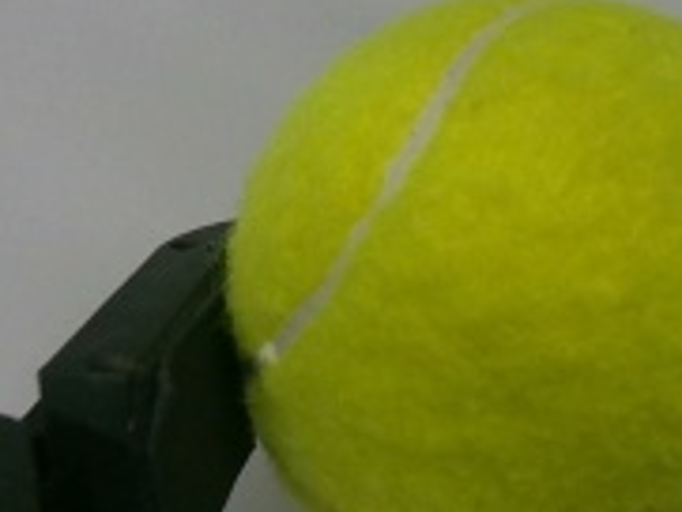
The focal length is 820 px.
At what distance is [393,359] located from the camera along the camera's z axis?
68 mm

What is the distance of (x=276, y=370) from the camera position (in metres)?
0.08

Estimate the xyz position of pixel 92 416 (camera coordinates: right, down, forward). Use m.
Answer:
(-0.019, 0.013, 0.069)

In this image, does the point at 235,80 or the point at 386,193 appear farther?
the point at 235,80

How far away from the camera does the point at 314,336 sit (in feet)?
0.24

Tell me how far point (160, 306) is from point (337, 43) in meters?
0.09

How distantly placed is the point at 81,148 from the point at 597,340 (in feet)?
0.38

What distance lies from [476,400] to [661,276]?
1.8cm

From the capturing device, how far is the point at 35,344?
0.462 feet

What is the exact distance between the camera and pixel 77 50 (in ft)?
0.53

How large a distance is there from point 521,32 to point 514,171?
14mm

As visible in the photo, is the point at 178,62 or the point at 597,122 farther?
the point at 178,62

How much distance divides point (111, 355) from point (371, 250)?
0.02 m

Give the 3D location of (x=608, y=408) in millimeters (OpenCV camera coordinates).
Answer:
(21, 12, 63)

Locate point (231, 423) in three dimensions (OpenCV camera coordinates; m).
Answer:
(-0.011, 0.017, 0.085)

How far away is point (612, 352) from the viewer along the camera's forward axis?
6.2 centimetres

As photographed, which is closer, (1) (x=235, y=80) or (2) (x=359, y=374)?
(2) (x=359, y=374)

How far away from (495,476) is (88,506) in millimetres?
34

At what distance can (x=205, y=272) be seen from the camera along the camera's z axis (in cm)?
8.6

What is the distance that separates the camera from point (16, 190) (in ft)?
0.50

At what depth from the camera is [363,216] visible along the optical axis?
6.8 centimetres
